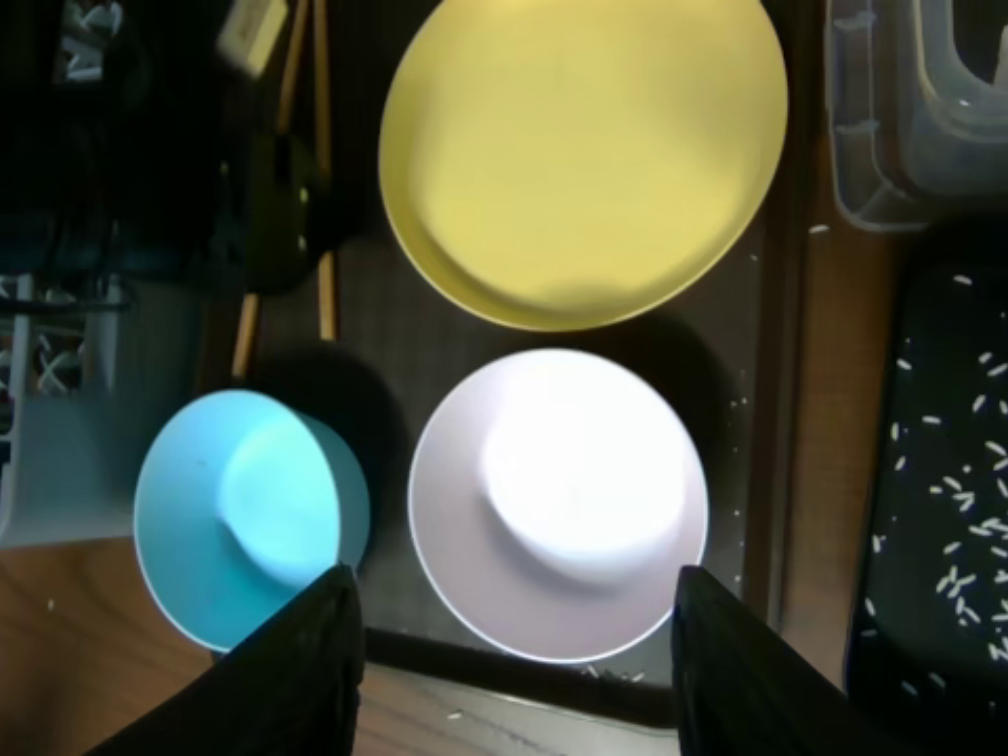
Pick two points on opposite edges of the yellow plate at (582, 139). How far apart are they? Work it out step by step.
True span ≈ 18.0 cm
Opposite edges: (381, 164), (775, 164)
Span in the image = 775 - 381 = 394 px
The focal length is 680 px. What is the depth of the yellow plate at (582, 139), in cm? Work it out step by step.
Depth = focal length × true span / span in the image = 680 × 18.0 / 394 = 31.1 cm
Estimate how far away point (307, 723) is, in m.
0.08
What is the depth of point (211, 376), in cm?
37.3
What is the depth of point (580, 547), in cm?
30.1
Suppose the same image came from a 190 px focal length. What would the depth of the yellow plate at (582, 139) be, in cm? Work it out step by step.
Depth = focal length × true span / span in the image = 190 × 18.0 / 394 = 8.7 cm
